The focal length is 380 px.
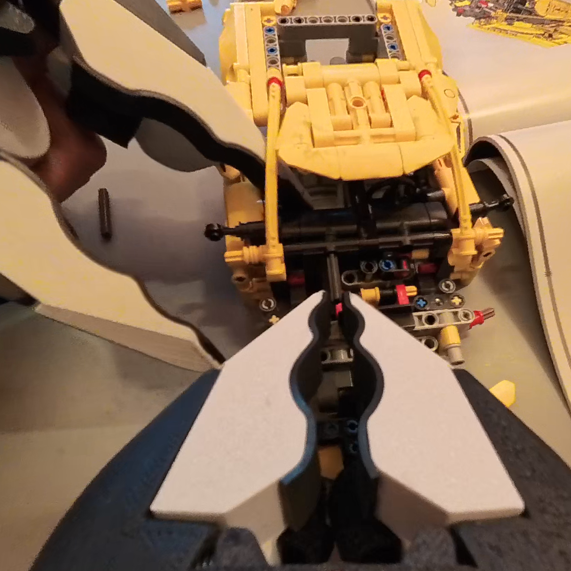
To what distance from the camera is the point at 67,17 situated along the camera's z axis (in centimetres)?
13.5

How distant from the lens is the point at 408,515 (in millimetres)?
60

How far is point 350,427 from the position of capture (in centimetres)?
14.2

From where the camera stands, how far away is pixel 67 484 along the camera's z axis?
0.17 m

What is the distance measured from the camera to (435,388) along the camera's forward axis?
0.269 feet

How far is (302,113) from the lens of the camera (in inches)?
6.37

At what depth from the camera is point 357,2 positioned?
12.39 inches

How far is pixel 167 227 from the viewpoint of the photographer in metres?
0.23

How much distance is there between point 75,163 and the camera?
173 mm
